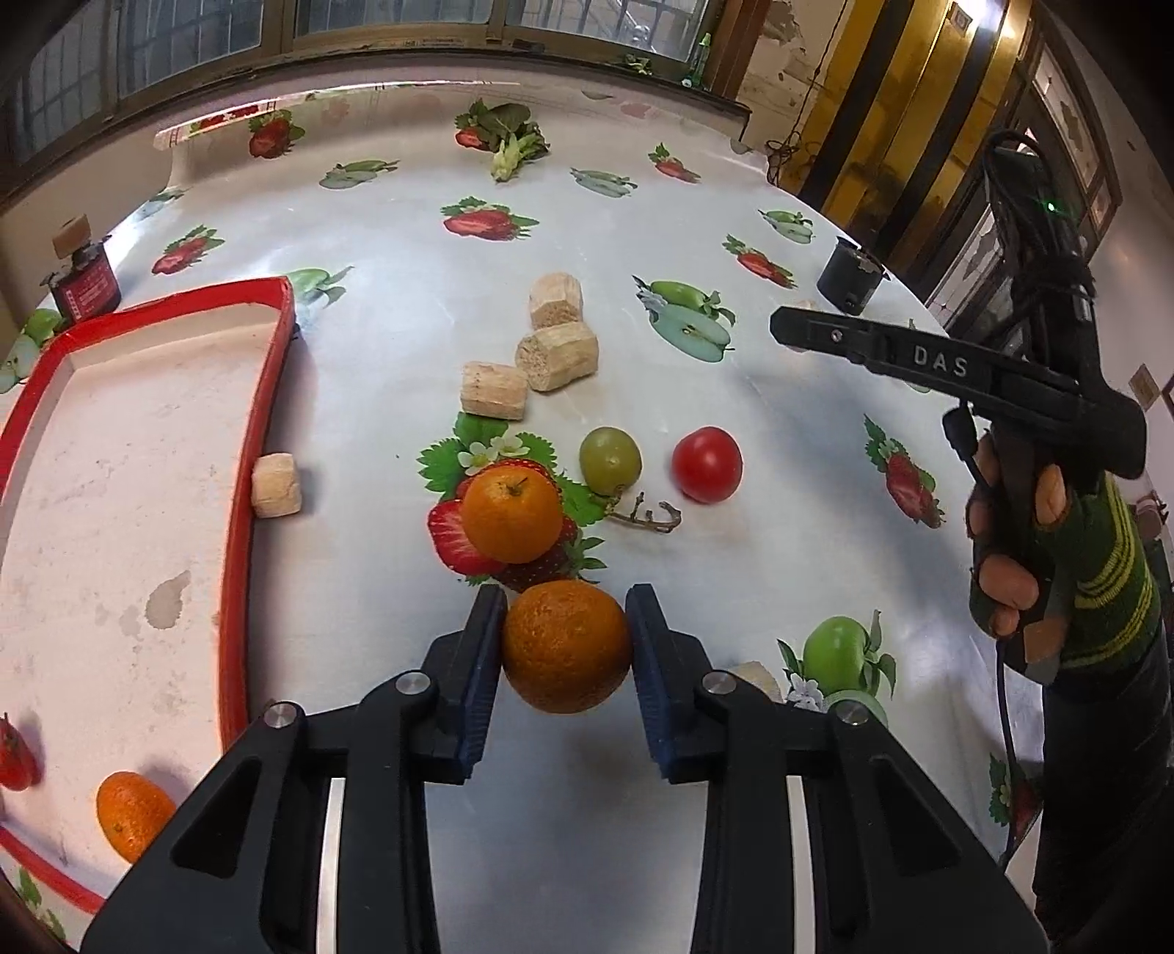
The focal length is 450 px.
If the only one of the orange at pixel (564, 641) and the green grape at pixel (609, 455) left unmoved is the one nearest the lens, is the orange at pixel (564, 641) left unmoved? yes
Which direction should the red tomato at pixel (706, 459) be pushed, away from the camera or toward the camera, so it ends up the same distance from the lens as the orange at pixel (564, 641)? toward the camera
